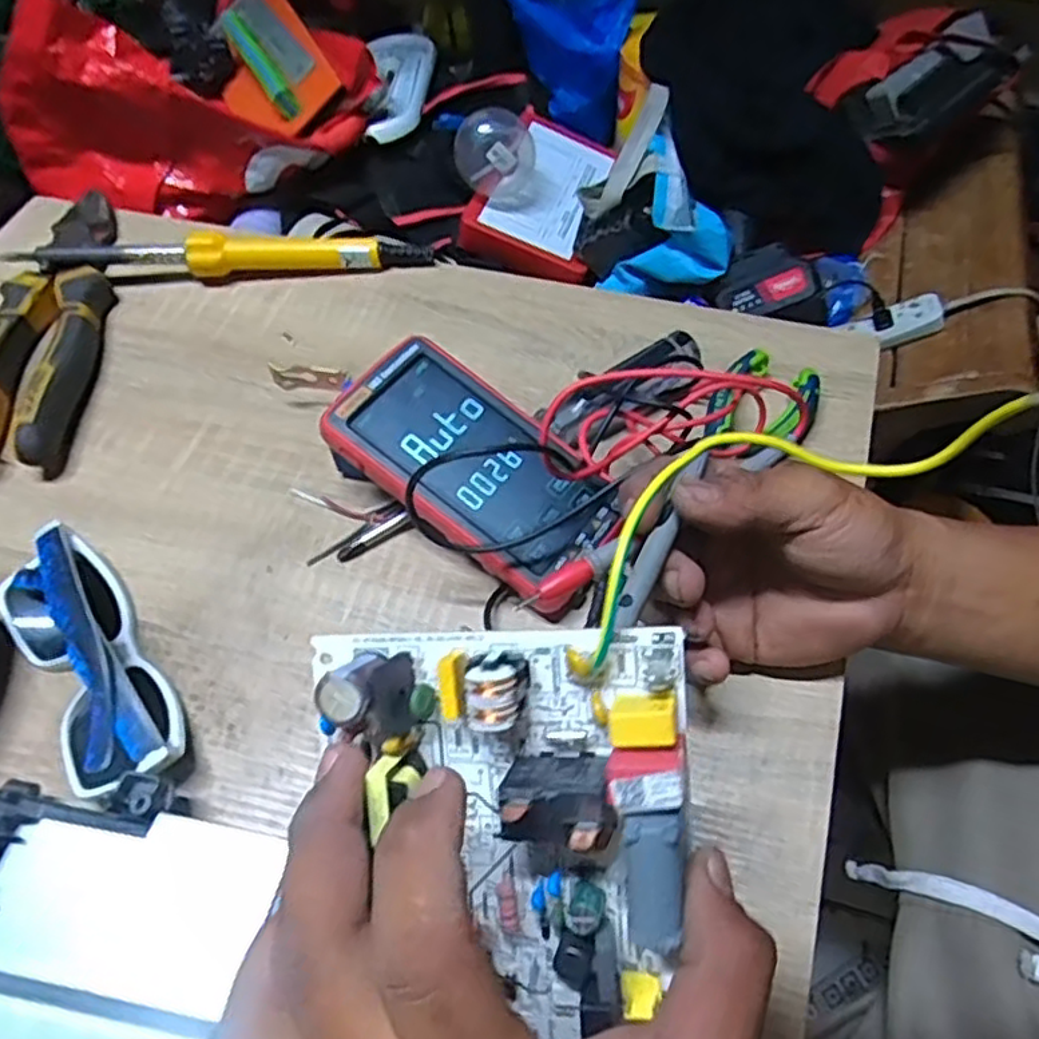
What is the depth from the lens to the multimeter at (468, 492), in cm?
38.9
